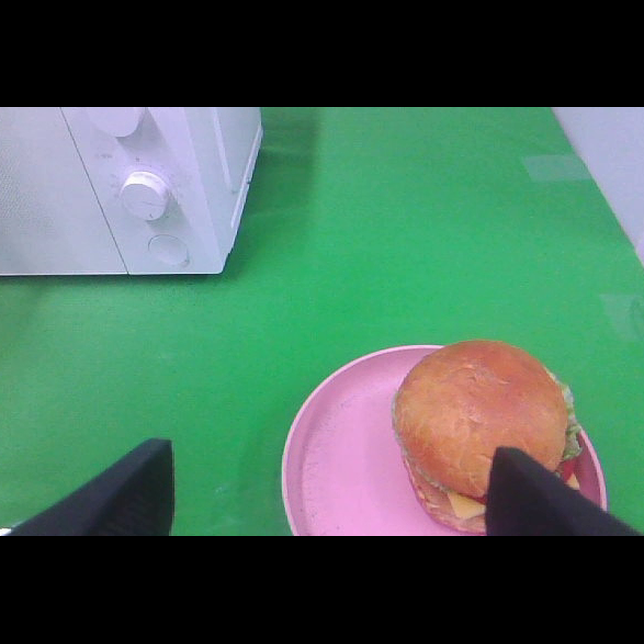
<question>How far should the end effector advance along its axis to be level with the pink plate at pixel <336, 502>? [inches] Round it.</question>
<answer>8</answer>
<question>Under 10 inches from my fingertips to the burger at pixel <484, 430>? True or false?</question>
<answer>true</answer>
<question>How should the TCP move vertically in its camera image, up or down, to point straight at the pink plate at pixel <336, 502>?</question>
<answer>down</answer>
